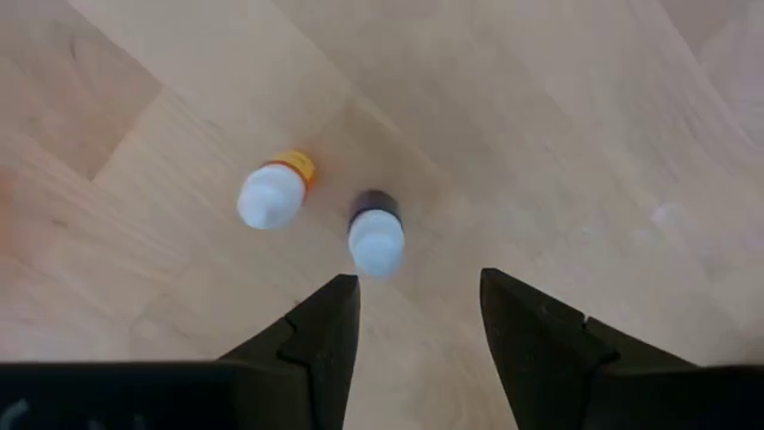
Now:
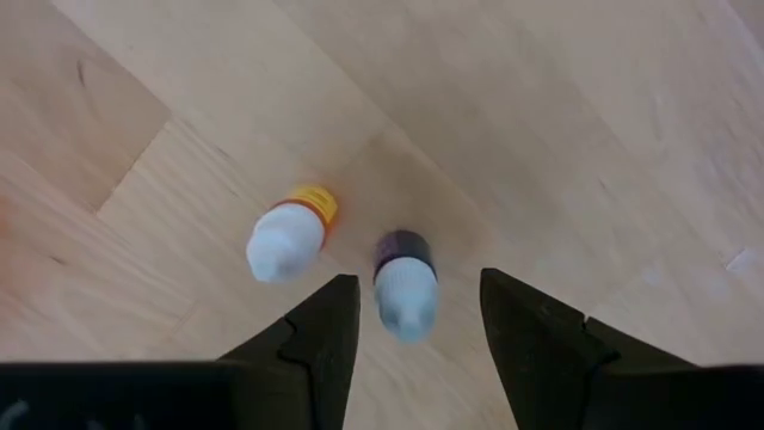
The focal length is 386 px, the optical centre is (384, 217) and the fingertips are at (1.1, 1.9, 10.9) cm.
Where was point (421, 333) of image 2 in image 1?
[387, 274]
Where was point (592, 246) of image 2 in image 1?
[538, 202]
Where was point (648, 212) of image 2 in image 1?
[586, 172]
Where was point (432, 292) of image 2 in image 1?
[398, 240]
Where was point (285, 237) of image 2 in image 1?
[272, 190]
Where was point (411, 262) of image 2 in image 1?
[381, 214]
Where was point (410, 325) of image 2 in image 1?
[377, 267]
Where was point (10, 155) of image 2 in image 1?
[7, 127]
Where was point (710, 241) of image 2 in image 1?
[637, 197]
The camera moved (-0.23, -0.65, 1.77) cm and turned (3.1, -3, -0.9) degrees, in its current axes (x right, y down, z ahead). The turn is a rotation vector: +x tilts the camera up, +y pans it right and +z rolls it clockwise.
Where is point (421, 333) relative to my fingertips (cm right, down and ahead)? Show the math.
In image 1: (387, 274)
Lens distortion: small
Corrected for the turn = (387, 274) rotated by (-3.1, 3, 0.9) degrees = (406, 296)
Disparity in y = 296 - 333 = -37 px
Pixels from centre = 296 - 217 = 79 px
Depth = (focal length × move down - pixels from centre × move ahead) / disparity = (386 × (-0.65) - 79 × 1.77) / (-37) = (-250.9 - 139.83) / (-37) = -390.73 / (-37) = 10.6 cm
Right of the camera = (x - centre x) × depth / focal length = (421 - 384) × 10.6 / 386 = 1.0 cm
Down from the camera = (y - centre y) × depth / focal length = (333 - 217) × 10.6 / 386 = 3.2 cm
From the fingertips = (right, down, depth) - fingertips = (1.0, 3.2, 10.6) - (1.1, 1.9, 10.9) = (-0.1, 1.3, -0.3) cm
Between the fingers? maybe
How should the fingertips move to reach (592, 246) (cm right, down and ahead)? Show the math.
In image 1: (538, 202)
Lens distortion: small
Corrected for the turn = (538, 202) rotated by (-3.1, 3, 0.9) degrees = (562, 225)
Disparity in x = 562 - 592 = -30 px
Pixels from centre = 562 - 384 = 178 px
Depth = (focal length × move right - pixels from centre × move ahead) / disparity = (386 × (-0.23) - 178 × 1.77) / (-30) = (-88.78 - 315.06) / (-30) = -403.84 / (-30) = 13.5 cm
Right of the camera = (x - centre x) × depth / focal length = (592 - 384) × 13.5 / 386 = 7.3 cm
Down from the camera = (y - centre y) × depth / focal length = (246 - 217) × 13.5 / 386 = 1.0 cm
From the fingertips = (right, down, depth) - fingertips = (7.3, 1.0, 13.5) - (1.1, 1.9, 10.9) = (6.2, -0.9, 2.6) cm
Between the fingers? no
